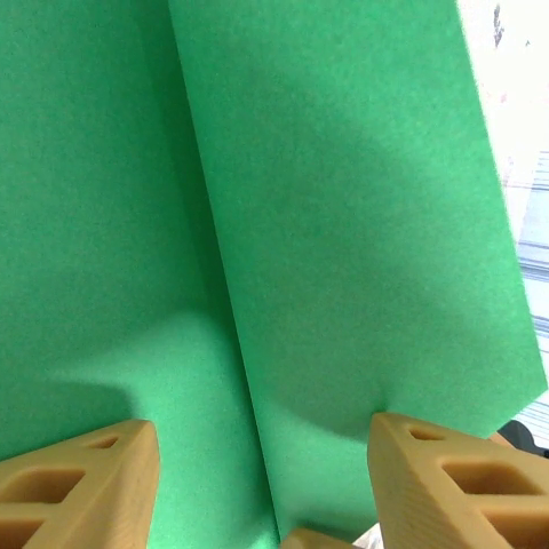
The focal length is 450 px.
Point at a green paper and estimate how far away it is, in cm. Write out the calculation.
Pixel: (367, 246)
Edge pixels: (226, 275), (504, 216)
Span in pixels = √((504 - 226)² + (275 - 216)²) = 284 px
Physical span ≈ 5.1 cm
Distance = focal length × physical span / span in pixels = 450 × 5.1 / 284 = 8.1 cm
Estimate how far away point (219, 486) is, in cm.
12.1
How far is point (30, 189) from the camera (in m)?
0.068
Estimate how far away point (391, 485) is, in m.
0.080
